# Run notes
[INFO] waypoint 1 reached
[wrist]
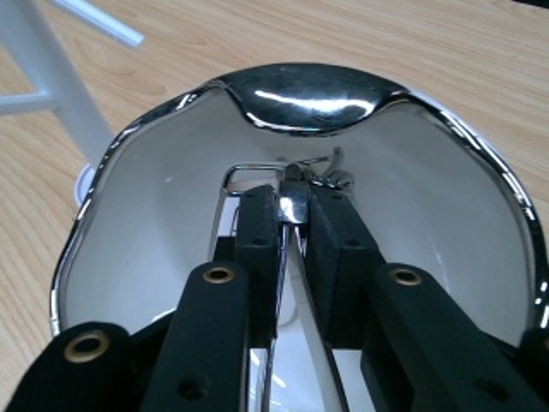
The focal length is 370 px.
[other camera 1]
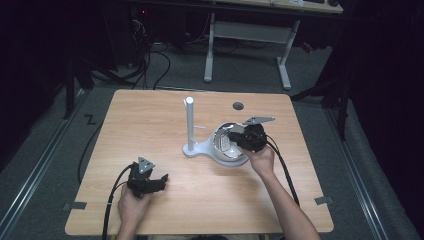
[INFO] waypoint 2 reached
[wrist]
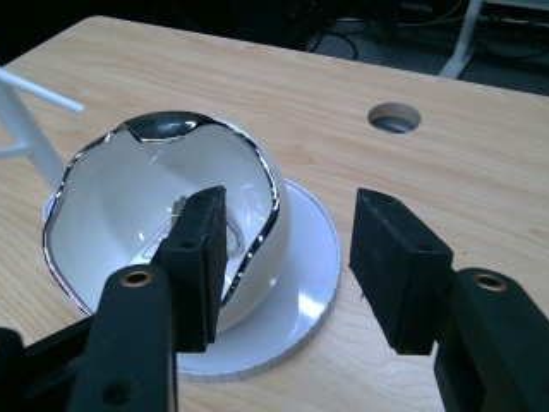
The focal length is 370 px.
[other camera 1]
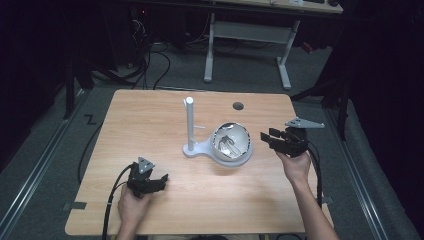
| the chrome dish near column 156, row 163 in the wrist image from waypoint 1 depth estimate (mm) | 130 |
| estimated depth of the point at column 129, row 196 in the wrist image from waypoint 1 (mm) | 130 |
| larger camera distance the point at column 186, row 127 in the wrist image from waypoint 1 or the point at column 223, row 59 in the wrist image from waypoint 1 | point at column 223, row 59 in the wrist image from waypoint 1 |
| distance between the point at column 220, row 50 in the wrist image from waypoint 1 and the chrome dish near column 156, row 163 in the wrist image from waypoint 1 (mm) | 213 |
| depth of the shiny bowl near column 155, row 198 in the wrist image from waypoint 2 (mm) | 260 |
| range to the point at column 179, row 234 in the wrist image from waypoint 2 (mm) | 80 |
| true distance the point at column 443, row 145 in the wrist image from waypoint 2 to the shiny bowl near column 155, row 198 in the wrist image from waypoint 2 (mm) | 251 |
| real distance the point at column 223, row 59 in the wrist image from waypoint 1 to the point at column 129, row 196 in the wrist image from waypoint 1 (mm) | 208 |
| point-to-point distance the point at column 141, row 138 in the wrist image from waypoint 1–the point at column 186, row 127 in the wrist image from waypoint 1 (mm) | 15 |
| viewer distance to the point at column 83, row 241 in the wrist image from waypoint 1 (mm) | 115 |
